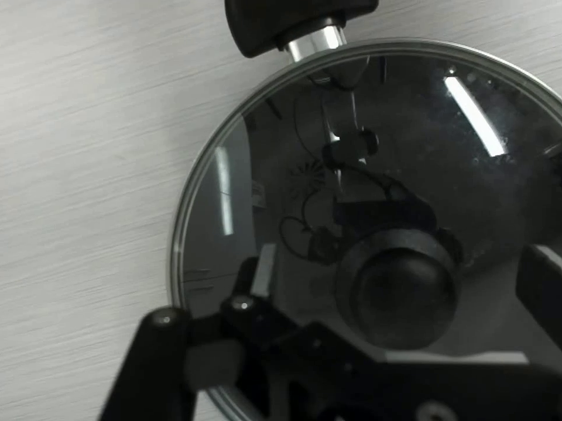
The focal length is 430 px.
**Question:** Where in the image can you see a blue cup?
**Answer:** No blue cup in this image

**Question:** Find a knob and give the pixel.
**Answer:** (405,298)

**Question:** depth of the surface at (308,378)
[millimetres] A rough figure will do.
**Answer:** 87

